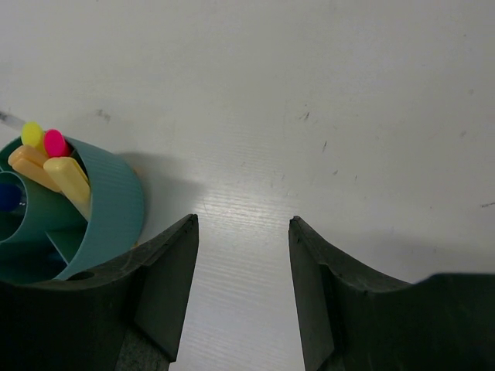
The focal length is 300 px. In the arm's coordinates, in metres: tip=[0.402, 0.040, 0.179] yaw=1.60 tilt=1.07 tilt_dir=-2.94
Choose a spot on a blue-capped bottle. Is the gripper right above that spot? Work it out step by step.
Blue-capped bottle: pixel (12, 196)
Going straight down, the gripper lands at: (296, 230)
Error right in the image ≈ -0.217 m
Error up in the image ≈ 0.025 m
Image right, in the arm's axes = (cos(yaw), sin(yaw)) = (cos(1.60), sin(1.60)) = (-0.029, 1.000)
Image up, in the arm's axes = (-sin(yaw), cos(yaw)) = (-1.000, -0.029)
Move = error right × image right + error up × image up = -0.217 × (-0.029, 1.000) + 0.025 × (-1.000, -0.029) = (-0.019, -0.218) m
New position = tip + move = (0.402, 0.040) + (-0.019, -0.218) = (0.383, -0.178) m
Distance to move = √((-0.019)² + (-0.218)²) = 0.219 m
Lined up (within 0.02 m)? 0.219 ≥ 0.02, so no
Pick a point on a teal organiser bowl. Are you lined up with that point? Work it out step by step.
Teal organiser bowl: pixel (57, 239)
Going straight down, the gripper lands at: (296, 230)
Error right in the image ≈ -0.201 m
Error up in the image ≈ -0.010 m
Image right, in the arm's axes = (cos(yaw), sin(yaw)) = (cos(1.60), sin(1.60)) = (-0.029, 1.000)
Image up, in the arm's axes = (-sin(yaw), cos(yaw)) = (-1.000, -0.029)
Move = error right × image right + error up × image up = -0.201 × (-0.029, 1.000) + (-0.010) × (-1.000, -0.029) = (0.016, -0.201) m
New position = tip + move = (0.402, 0.040) + (0.016, -0.201) = (0.418, -0.161) m
Distance to move = √(0.016² + (-0.201)²) = 0.202 m
Lined up (within 0.02 m)? 0.202 ≥ 0.02, so no
